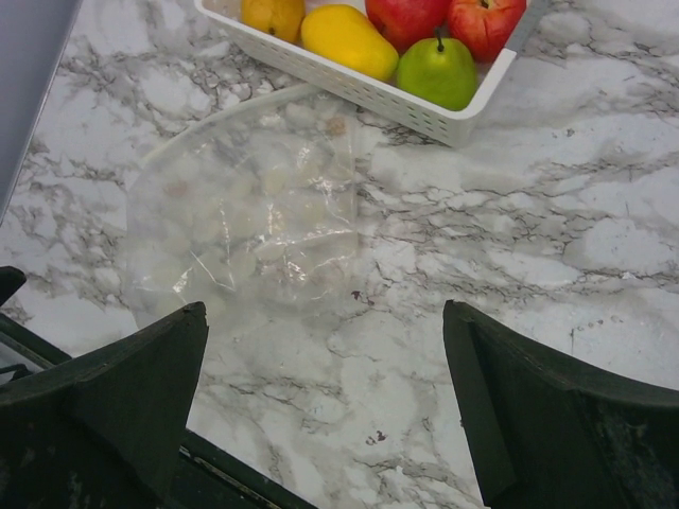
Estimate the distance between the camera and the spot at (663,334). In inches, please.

Around 13.1 inches.

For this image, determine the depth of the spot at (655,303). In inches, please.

Around 13.3 inches.

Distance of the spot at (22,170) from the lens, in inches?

Around 22.6 inches.

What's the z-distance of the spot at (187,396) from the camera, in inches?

Around 5.1 inches.

